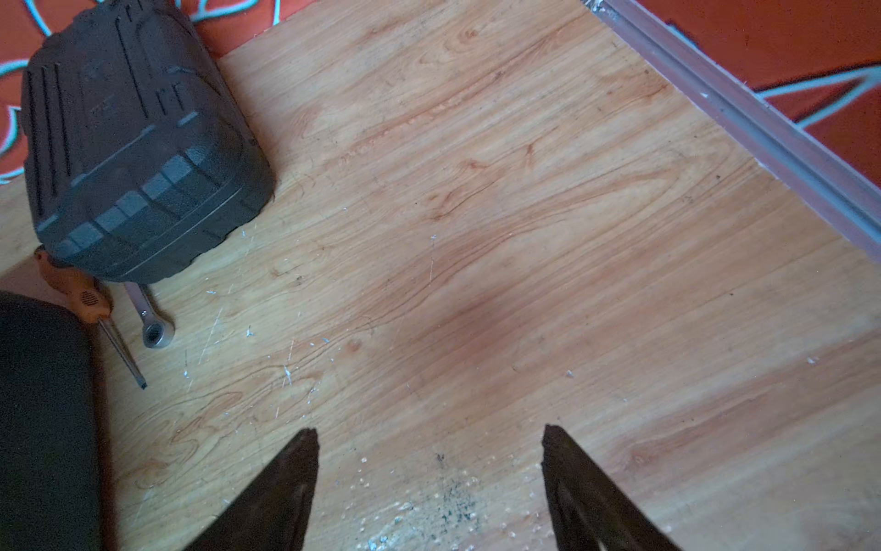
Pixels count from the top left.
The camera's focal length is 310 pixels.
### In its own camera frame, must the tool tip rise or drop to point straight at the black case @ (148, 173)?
up

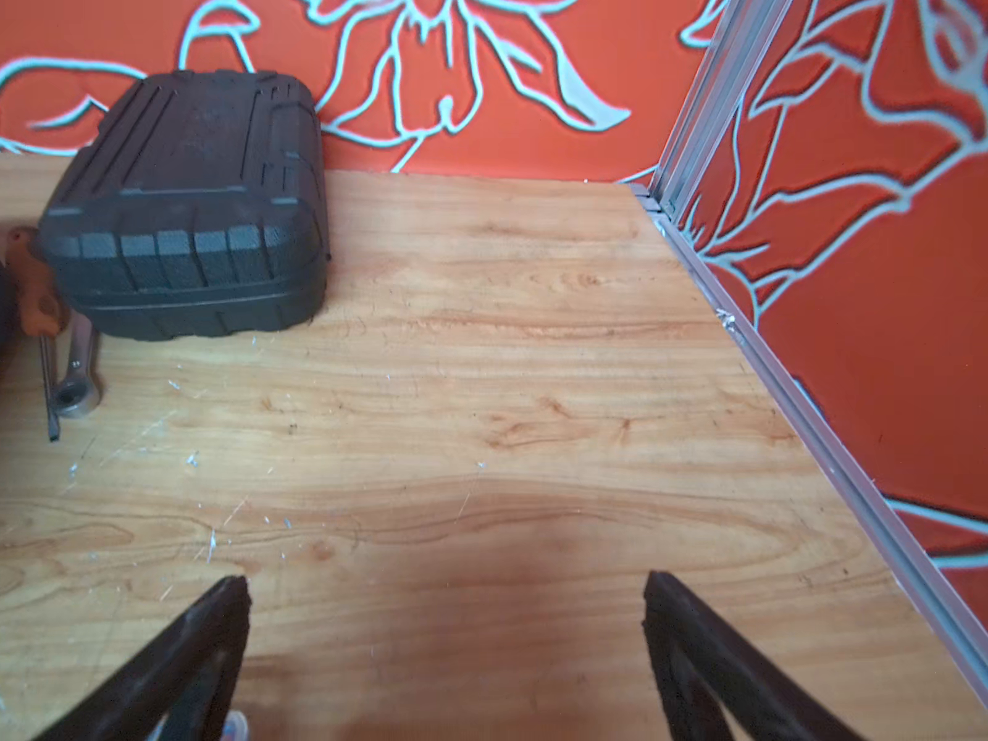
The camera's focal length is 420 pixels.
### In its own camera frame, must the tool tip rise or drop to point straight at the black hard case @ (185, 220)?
up

